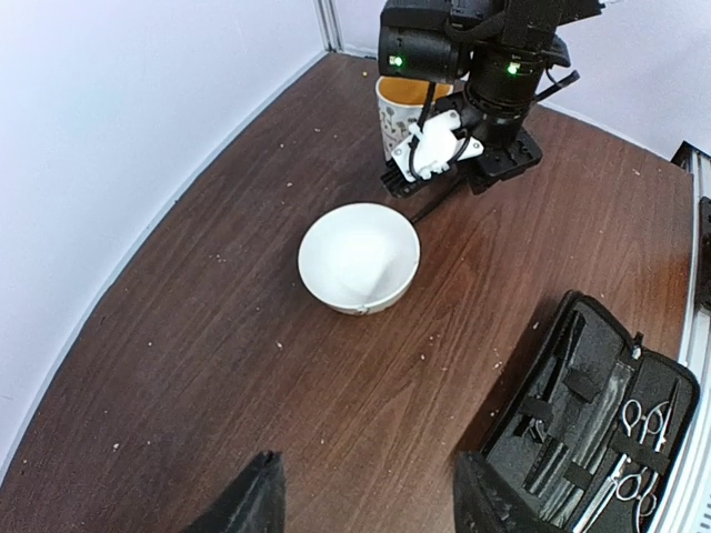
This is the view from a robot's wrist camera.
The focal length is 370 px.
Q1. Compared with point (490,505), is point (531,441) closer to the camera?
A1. No

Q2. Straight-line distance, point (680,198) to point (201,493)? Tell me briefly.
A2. Roughly 0.731 meters.

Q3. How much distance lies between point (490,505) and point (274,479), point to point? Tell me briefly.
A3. Best guess: 0.055 meters.

